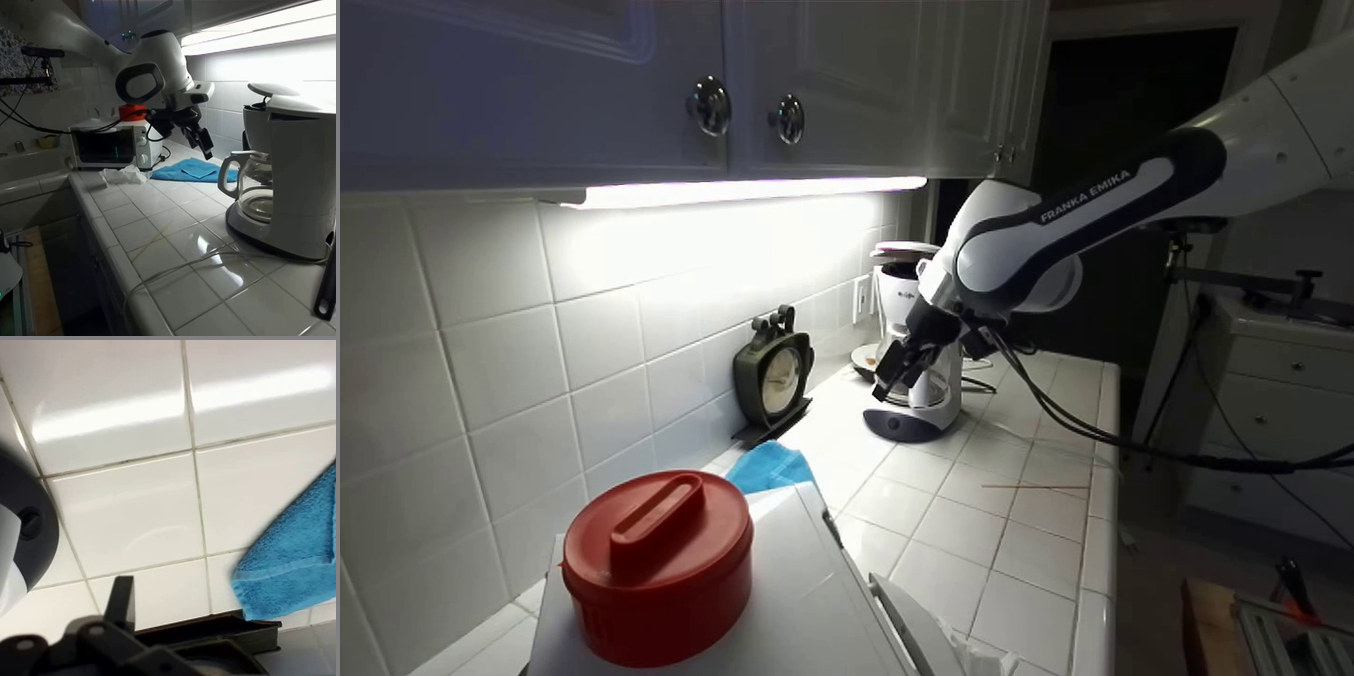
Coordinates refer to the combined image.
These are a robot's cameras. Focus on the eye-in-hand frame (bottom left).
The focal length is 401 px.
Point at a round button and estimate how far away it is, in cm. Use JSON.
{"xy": [30, 524], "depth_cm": 27.7}
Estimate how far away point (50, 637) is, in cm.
42.4
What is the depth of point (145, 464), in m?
0.296
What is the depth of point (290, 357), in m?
0.254
